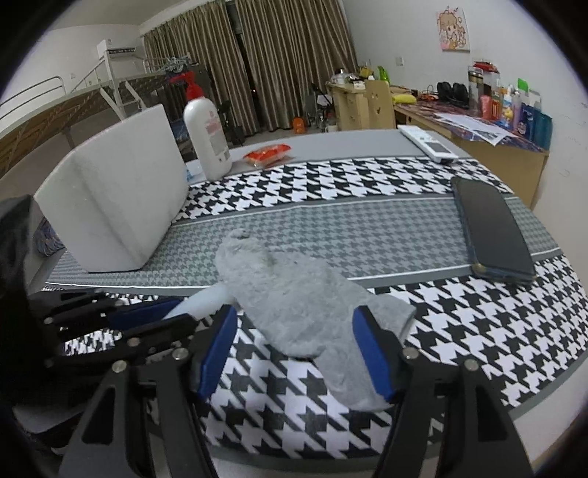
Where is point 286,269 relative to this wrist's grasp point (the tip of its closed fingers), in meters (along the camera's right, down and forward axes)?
(-0.007, -0.023, 0.036)

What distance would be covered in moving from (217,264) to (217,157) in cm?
24.6

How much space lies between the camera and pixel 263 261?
164 millimetres

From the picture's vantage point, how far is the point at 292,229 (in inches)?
8.72

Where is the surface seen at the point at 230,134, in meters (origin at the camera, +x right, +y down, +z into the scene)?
(-0.951, -1.736, 2.954)

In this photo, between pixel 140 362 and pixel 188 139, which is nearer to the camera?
pixel 140 362

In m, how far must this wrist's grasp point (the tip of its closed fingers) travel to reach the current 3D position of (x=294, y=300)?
0.01

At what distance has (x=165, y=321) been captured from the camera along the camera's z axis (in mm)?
120

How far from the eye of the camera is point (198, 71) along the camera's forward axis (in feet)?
7.80

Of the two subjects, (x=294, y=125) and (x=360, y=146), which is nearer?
(x=360, y=146)

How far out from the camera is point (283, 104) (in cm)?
305.2

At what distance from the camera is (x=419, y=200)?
223mm

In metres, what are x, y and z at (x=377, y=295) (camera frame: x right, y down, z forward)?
(0.057, 0.031, 0.145)

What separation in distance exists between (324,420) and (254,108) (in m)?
4.04

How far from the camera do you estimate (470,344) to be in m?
0.11

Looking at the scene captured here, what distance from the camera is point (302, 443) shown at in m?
0.09

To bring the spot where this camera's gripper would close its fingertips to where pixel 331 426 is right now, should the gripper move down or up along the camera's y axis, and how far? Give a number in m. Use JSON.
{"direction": "down", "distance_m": 0.061}

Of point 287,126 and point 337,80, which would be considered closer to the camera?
point 337,80

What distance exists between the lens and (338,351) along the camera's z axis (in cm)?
12.4

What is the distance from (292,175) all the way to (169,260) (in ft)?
0.67

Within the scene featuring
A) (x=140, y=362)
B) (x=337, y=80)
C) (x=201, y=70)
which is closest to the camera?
(x=140, y=362)

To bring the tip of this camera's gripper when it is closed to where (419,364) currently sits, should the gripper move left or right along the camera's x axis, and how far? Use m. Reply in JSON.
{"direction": "right", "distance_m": 0.045}

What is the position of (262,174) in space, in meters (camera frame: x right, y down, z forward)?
(-0.049, -0.119, 0.335)

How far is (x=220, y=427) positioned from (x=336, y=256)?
157mm

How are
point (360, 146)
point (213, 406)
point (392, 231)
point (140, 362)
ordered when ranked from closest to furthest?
1. point (140, 362)
2. point (213, 406)
3. point (392, 231)
4. point (360, 146)

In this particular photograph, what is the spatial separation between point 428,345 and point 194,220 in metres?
0.29

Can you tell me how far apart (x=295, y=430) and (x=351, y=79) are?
2972 millimetres
